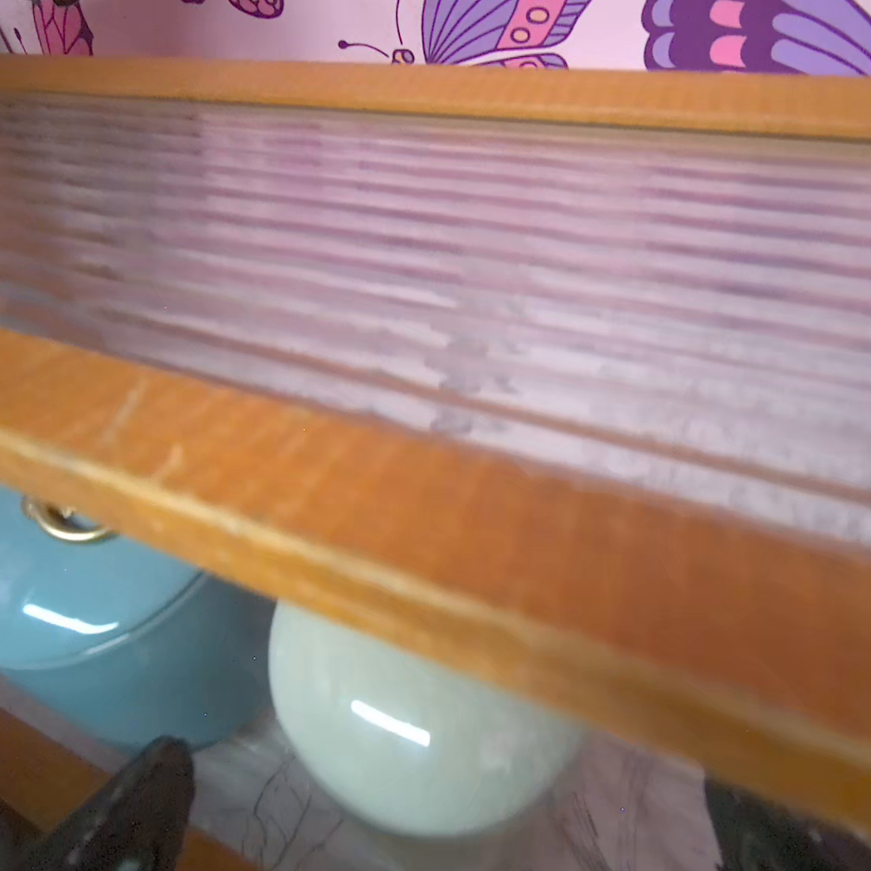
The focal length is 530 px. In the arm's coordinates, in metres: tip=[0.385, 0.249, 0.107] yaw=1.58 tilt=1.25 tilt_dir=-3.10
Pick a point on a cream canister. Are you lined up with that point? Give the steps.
Cream canister: at (418, 729)
Going straight down, the gripper lands at: (445, 768)
Gap right in the image ≈ -0.005 m
Gap up in the image ≈ 0.005 m
Image right, in the arm's axes = (cos(yaw), sin(yaw)) = (cos(1.58), sin(1.58)) = (-0.009, 1.000)
Image up, in the arm's axes = (-sin(yaw), cos(yaw)) = (-1.000, -0.009)
Move = gap right × image right + gap up × image up = -0.005 × (-0.009, 1.000) + 0.005 × (-1.000, -0.009) = (-0.005, -0.005) m
Target = tip + move = (0.385, 0.249) + (-0.005, -0.005) = (0.380, 0.244) m
Length of the move = √((-0.005)² + (-0.005)²) = 0.007 m
Lined up (within 0.02 m)? 0.007 < 0.02, so yes
